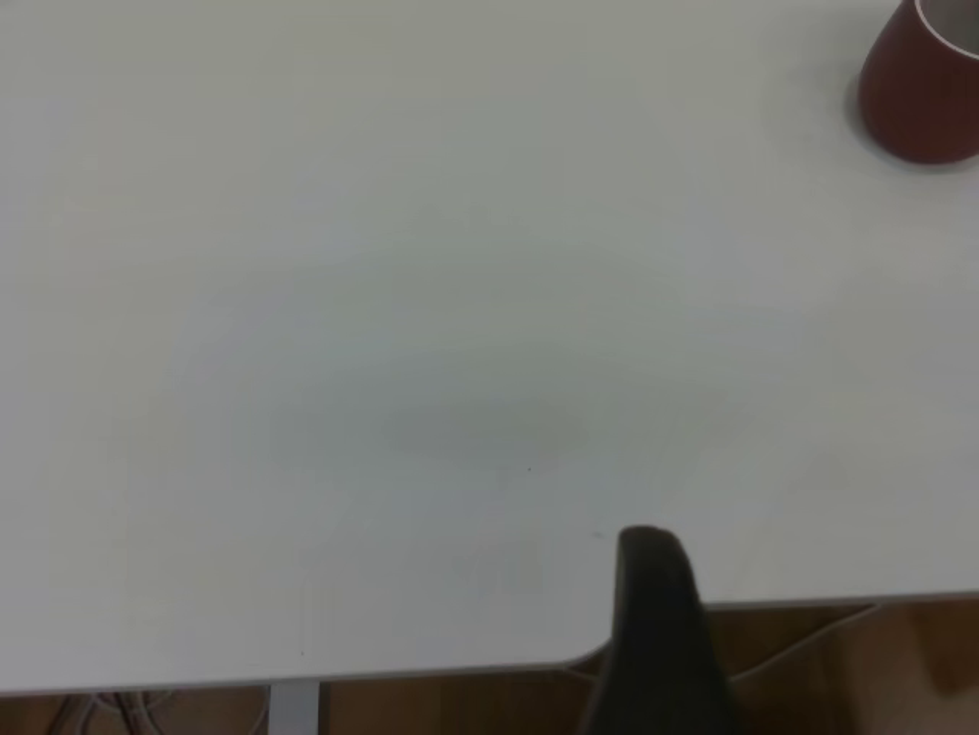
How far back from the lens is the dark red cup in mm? 515 mm.
